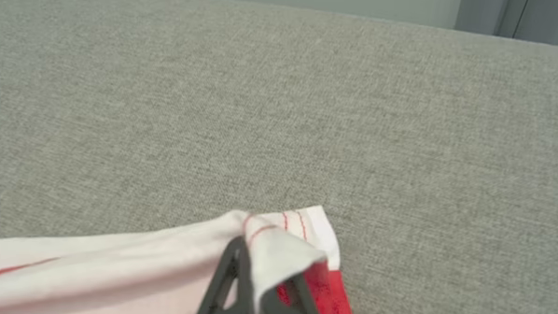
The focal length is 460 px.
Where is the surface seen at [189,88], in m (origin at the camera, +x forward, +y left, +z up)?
(0.192, 0.037, 0.028)

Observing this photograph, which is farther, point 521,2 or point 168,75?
point 521,2

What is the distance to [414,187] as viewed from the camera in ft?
0.497

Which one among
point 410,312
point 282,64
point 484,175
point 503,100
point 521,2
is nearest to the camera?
point 410,312

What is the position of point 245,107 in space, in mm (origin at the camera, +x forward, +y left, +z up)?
(182, 13, 19)

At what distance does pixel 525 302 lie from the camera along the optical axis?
12.6cm

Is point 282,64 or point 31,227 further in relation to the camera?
point 282,64

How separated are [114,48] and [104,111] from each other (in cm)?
4.3

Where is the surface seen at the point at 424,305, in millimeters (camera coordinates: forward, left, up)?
(127, -40, -41)

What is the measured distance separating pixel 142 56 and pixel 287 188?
3.99 inches

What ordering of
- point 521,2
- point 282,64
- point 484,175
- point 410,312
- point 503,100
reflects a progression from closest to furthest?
point 410,312
point 484,175
point 503,100
point 282,64
point 521,2

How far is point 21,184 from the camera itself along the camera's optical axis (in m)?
0.168

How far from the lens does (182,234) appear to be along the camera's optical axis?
0.453 feet

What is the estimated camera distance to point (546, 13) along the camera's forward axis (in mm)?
444

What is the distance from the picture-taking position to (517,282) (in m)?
0.130

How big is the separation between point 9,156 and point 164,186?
0.071m

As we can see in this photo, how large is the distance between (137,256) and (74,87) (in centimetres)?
10.1

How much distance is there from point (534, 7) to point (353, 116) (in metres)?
0.358

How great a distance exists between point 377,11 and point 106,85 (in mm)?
380

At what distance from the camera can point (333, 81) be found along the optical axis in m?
0.188

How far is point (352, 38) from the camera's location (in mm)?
206

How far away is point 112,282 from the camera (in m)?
0.130

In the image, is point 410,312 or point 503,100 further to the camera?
point 503,100
